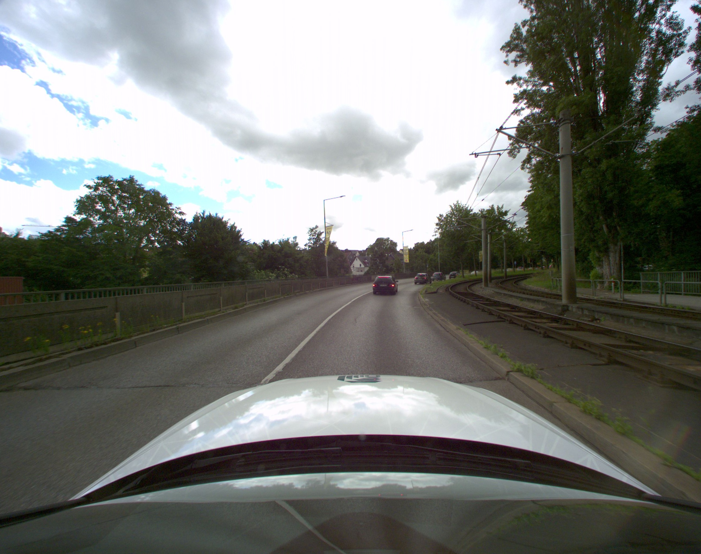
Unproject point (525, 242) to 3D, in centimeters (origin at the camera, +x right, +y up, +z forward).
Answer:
(4626, 882, 7117)

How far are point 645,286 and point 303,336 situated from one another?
20472 mm

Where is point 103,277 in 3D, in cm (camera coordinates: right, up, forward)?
(-2018, -15, 2104)

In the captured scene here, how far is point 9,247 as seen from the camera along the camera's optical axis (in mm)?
20693

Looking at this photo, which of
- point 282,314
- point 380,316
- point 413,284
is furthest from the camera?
point 413,284

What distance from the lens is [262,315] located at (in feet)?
32.9

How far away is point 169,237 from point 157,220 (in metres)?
2.79

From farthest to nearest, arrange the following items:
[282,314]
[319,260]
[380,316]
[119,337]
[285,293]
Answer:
[319,260] → [285,293] → [282,314] → [380,316] → [119,337]

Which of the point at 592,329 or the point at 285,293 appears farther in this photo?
the point at 285,293

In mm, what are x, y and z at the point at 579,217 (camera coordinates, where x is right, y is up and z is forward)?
(15951, 4059, 18635)

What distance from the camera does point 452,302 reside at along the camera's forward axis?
12071 millimetres

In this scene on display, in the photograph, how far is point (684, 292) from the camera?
1319 centimetres

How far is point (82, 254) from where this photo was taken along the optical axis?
69.3 ft

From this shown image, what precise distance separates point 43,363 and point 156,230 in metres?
25.0

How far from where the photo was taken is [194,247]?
92.0 ft

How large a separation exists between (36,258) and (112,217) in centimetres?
644

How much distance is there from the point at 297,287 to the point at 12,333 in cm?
1555

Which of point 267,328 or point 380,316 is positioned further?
point 380,316

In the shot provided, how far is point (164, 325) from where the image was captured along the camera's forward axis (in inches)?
270

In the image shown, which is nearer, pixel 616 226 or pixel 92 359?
pixel 92 359

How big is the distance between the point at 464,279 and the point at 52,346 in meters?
44.7

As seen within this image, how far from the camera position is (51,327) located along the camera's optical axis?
15.1 ft

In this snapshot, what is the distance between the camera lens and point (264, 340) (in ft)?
20.5
